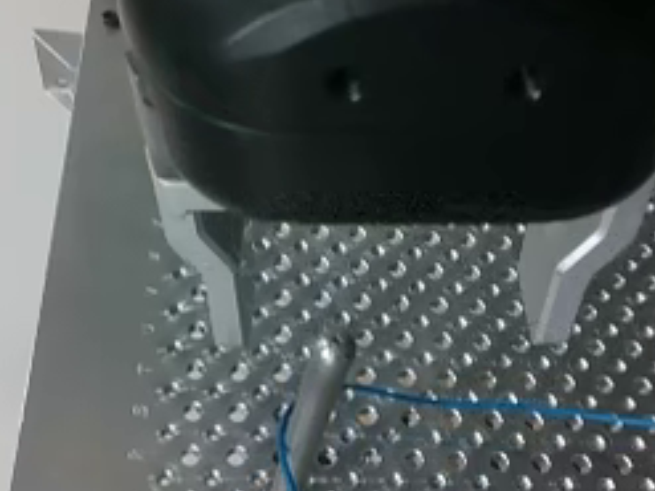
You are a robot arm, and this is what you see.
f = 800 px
How far is the surface at (131, 306) from the surface at (651, 237)? Tell me briefly.
Close to 28.6 cm.
Depth-wise, which is further back, the surface at (651, 237) or the surface at (128, 479)? Answer in a sentence.
The surface at (651, 237) is further.
How long would a straight line from the surface at (149, 195) to the surface at (128, 479) be? Tell me briefly.
Somewhere around 14.7 cm.
